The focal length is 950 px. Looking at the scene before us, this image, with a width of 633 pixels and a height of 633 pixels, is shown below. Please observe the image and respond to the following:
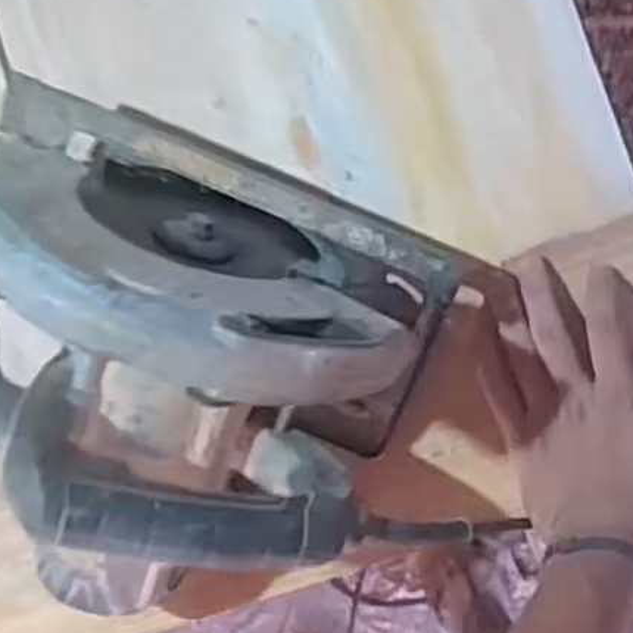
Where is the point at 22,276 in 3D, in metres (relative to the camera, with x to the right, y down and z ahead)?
(-0.125, -0.017, 0.409)

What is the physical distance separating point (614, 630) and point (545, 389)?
14.7 cm

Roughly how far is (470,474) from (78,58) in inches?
14.14

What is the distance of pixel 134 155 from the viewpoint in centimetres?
54.7

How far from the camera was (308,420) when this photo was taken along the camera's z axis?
55.4 centimetres

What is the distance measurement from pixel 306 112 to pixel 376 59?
53 mm

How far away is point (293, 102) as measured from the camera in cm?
58.4

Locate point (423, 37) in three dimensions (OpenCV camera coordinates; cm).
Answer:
(6.5, -16.9, 57.3)

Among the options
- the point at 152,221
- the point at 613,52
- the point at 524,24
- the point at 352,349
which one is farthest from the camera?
the point at 613,52

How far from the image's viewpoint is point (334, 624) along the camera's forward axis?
1359 mm

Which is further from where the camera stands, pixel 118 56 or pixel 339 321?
pixel 118 56

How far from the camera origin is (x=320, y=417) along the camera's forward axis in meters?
0.557

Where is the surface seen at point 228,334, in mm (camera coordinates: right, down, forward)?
(-36, 8, 397)

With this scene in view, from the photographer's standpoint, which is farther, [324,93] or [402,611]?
[402,611]

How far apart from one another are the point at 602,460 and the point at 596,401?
1.29 inches

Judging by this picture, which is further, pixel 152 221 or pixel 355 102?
pixel 355 102

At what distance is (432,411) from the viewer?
1.888ft

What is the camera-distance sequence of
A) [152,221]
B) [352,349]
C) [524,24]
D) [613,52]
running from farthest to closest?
[613,52] > [524,24] > [152,221] > [352,349]

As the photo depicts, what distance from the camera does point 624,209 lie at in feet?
1.818

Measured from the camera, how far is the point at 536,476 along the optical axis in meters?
0.543

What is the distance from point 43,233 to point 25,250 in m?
0.018

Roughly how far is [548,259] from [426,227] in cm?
7.5

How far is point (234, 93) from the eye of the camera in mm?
594
